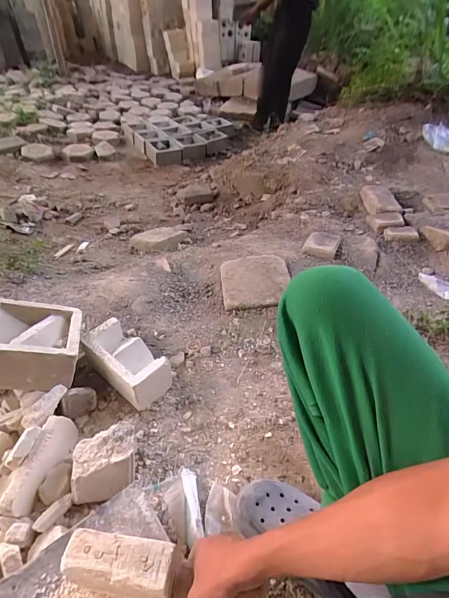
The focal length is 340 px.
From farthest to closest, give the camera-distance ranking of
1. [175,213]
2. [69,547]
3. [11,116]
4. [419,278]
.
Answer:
1. [11,116]
2. [175,213]
3. [419,278]
4. [69,547]

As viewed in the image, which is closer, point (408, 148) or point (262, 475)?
point (262, 475)

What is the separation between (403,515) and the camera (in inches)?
12.09

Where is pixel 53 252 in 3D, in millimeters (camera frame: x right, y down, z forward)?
(-763, -206, 1519)

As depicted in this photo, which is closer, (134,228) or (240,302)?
(240,302)

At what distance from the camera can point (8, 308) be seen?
77.9 centimetres

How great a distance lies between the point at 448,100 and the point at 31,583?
2.677 meters

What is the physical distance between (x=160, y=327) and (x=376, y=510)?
0.693 metres

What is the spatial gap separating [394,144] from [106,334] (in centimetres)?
178.7

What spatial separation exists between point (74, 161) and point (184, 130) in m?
0.757

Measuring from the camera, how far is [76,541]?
43.0cm

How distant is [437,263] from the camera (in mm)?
1105

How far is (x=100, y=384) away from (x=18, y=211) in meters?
1.300

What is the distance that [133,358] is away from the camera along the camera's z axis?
76.5 cm

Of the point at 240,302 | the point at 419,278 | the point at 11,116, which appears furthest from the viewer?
the point at 11,116

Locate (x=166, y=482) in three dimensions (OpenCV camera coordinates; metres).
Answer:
(-0.109, 0.344, 0.640)

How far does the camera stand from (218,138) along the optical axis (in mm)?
2336

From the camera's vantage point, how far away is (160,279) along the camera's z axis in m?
1.091

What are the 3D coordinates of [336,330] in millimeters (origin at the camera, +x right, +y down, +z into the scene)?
(120, 34, 365)

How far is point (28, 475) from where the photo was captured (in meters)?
0.584

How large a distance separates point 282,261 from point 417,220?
0.598 metres

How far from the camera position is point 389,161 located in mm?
1665

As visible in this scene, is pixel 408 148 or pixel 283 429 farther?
pixel 408 148
